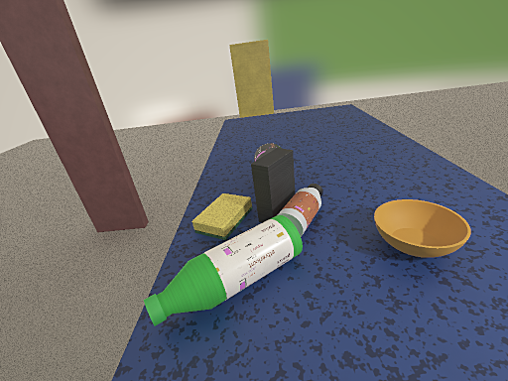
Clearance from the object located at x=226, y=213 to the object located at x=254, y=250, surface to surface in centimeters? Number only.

5.6

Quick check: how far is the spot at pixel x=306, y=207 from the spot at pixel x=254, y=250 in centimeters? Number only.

12.7

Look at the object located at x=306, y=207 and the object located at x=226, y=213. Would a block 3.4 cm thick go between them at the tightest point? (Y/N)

Y

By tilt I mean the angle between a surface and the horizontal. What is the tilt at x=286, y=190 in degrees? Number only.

90

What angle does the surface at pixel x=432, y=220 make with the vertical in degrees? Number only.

37

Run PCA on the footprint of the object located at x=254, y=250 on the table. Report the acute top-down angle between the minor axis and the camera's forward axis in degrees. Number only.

34

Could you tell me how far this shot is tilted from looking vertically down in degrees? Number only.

62

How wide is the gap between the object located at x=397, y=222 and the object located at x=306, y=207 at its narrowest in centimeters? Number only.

8.6

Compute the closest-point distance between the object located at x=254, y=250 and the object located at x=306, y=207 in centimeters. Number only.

1.3

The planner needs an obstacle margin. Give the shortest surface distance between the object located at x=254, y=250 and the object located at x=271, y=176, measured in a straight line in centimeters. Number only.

3.5

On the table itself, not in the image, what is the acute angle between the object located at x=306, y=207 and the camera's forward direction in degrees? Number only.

35

